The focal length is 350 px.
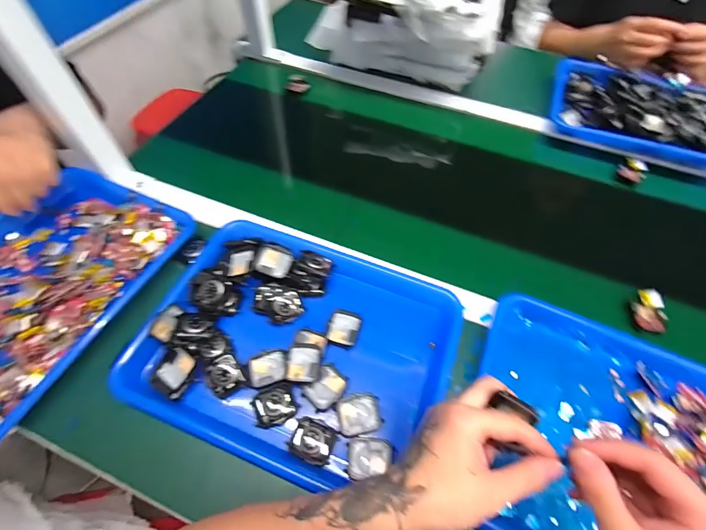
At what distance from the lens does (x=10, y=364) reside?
37.2 centimetres

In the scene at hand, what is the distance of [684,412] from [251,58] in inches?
35.84

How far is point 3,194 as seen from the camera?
41.7 cm

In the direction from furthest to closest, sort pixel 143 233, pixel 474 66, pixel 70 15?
1. pixel 70 15
2. pixel 474 66
3. pixel 143 233

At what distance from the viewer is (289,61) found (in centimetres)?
76.0

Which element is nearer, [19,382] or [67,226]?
[19,382]

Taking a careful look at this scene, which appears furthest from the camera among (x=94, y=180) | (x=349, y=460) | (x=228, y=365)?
(x=94, y=180)

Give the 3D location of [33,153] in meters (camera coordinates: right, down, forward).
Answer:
(-0.393, -0.137, 0.429)

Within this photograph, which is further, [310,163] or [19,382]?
[310,163]

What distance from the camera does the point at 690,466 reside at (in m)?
0.334

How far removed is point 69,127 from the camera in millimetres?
453

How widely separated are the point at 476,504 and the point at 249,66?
2.780 ft

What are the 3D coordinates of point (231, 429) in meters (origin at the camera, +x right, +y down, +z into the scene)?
(-0.125, 0.168, 0.356)

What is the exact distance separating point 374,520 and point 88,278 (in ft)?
1.388

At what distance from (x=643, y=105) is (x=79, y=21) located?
1.500 metres

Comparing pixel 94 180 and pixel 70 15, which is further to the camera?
pixel 70 15

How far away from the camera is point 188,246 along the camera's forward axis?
1.535 feet

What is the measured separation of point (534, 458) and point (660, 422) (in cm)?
22.6

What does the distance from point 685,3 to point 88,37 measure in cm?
142.4

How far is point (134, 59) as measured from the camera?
3.646 ft

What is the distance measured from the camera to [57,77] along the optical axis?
16.02 inches

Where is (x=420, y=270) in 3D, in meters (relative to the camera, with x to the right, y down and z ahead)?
(0.139, 0.012, 0.713)

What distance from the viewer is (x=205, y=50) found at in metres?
1.334
